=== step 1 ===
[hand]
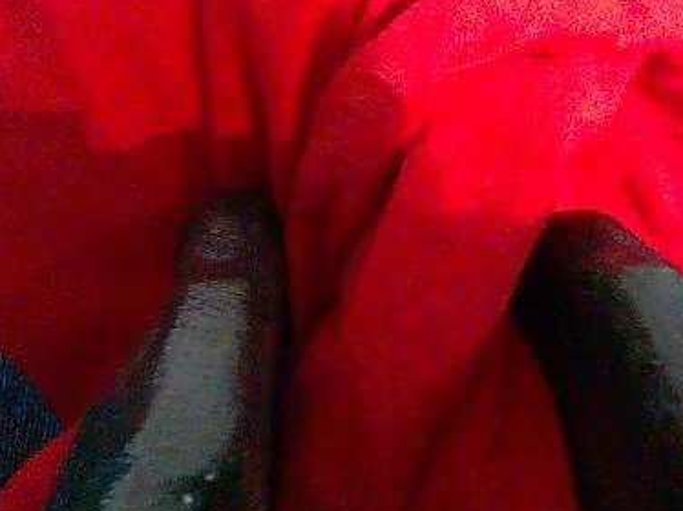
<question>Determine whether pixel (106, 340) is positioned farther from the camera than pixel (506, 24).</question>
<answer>Yes</answer>
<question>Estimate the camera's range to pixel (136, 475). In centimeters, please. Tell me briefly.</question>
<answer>The distance from the camera to pixel (136, 475) is 5.7 cm.</answer>
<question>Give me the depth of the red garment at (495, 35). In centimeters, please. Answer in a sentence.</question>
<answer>In camera coordinates, the red garment at (495, 35) has a depth of 7.9 cm.</answer>
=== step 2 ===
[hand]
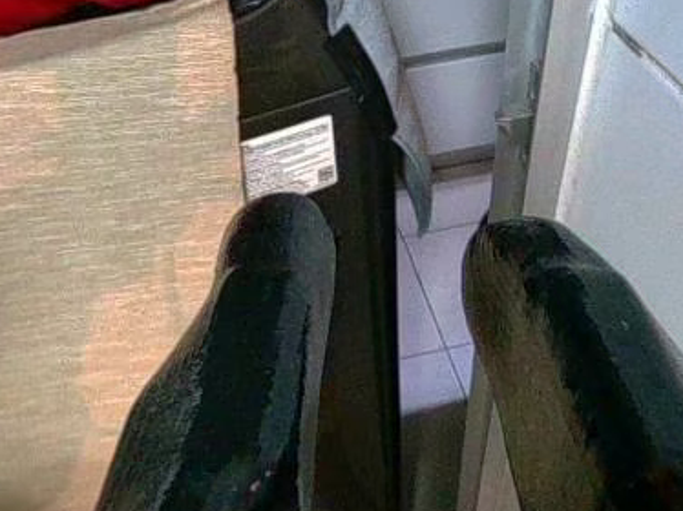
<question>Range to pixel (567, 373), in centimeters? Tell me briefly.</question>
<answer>Pixel (567, 373) appears at a camera distance of 6.9 cm.</answer>
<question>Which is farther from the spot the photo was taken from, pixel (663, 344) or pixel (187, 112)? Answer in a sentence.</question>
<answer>In this photo, of pixel (663, 344) and pixel (187, 112), the more distant one is pixel (187, 112).</answer>
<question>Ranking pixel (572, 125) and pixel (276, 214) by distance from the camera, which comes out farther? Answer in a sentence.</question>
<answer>Comparing pixel (276, 214) and pixel (572, 125), the more distant object is pixel (572, 125).</answer>
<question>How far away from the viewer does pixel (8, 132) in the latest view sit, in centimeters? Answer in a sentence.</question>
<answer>By my estimate, pixel (8, 132) in the latest view is 31.2 cm from the camera.</answer>
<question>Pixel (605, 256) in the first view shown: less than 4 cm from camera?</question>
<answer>No</answer>
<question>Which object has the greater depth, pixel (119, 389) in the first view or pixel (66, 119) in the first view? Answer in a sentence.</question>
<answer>Of pixel (119, 389) in the first view and pixel (66, 119) in the first view, the one farther from the camera is pixel (66, 119) in the first view.</answer>
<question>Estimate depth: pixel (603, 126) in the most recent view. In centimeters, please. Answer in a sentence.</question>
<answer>The depth of pixel (603, 126) in the most recent view is 30.4 cm.</answer>
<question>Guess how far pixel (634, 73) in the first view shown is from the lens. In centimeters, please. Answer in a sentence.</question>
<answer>Along the camera's viewing axis, pixel (634, 73) in the first view shown is 9.4 cm out.</answer>
